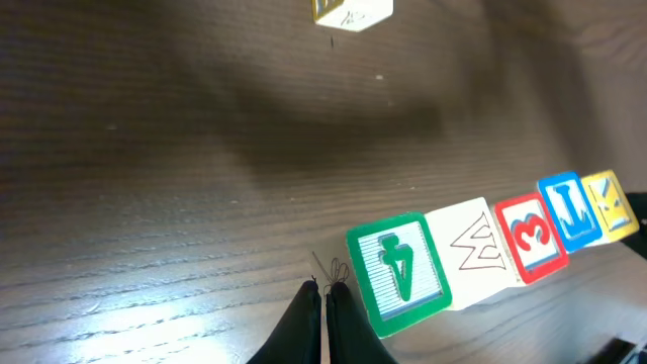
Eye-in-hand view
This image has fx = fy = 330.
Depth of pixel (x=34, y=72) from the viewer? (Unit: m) Around 0.117 m.
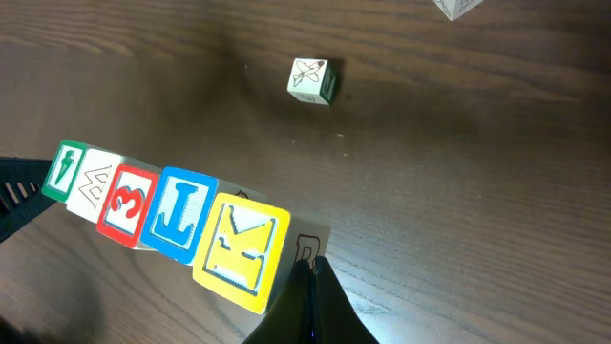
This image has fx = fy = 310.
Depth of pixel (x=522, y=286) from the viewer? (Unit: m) Around 0.206 m.
